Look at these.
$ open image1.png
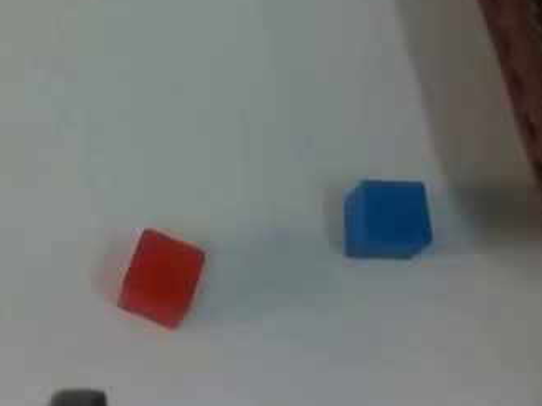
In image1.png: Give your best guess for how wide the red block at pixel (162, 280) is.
2.9 centimeters

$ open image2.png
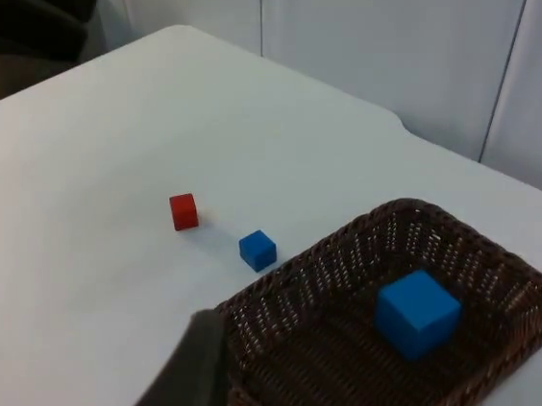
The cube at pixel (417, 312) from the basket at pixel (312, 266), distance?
10.2 centimeters

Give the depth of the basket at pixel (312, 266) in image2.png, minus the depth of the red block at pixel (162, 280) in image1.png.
13.5 centimeters

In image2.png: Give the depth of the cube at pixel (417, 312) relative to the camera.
50.5 centimeters

